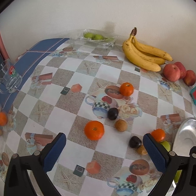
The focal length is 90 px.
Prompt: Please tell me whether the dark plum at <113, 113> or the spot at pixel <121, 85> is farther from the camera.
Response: spot at pixel <121, 85>

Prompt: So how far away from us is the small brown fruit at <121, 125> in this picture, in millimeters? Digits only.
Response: 177

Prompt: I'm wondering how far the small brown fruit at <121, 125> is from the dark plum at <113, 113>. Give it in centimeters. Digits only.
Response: 3.0

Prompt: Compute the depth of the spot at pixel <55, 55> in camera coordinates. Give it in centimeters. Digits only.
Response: 32.7

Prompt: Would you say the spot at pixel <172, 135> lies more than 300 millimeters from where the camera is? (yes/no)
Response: no

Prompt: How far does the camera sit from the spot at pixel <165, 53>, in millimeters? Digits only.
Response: 262

